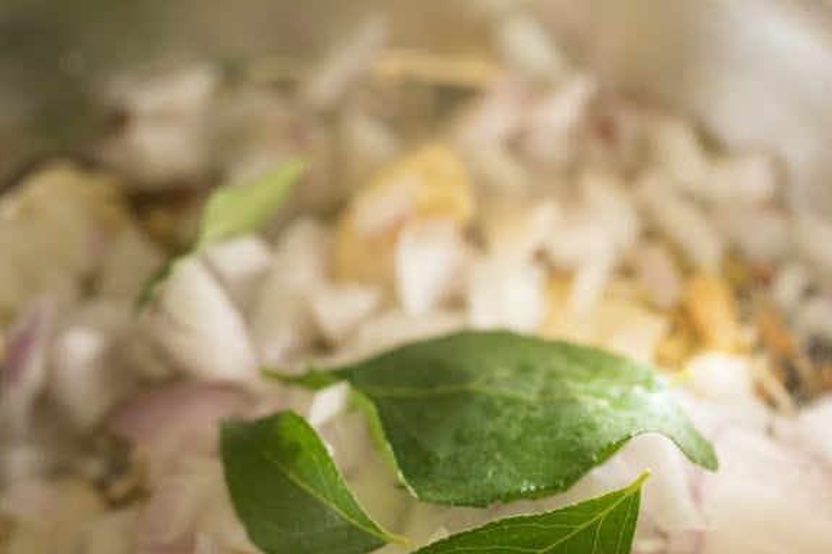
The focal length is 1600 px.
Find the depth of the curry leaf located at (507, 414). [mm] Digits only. 145
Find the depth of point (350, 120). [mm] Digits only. 197
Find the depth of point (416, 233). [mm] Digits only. 179
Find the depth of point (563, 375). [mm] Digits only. 149
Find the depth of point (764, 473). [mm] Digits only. 147
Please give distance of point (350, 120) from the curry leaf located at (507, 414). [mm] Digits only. 65
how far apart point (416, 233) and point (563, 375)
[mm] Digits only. 37
